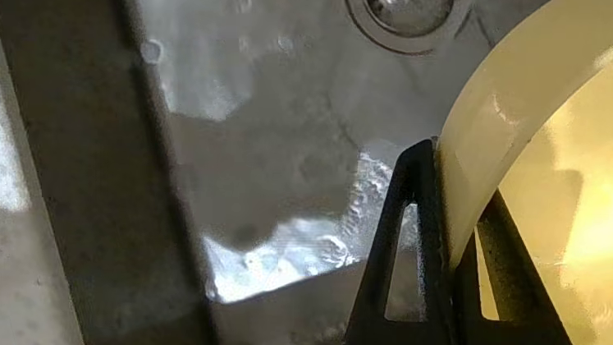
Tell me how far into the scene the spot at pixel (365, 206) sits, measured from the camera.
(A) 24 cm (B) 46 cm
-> (B)
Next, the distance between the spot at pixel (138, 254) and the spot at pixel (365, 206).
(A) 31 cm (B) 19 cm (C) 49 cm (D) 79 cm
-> (B)
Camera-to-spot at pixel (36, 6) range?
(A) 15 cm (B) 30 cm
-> (B)
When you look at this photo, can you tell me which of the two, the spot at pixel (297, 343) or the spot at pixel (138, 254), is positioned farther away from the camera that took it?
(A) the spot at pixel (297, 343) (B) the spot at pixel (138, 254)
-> (A)
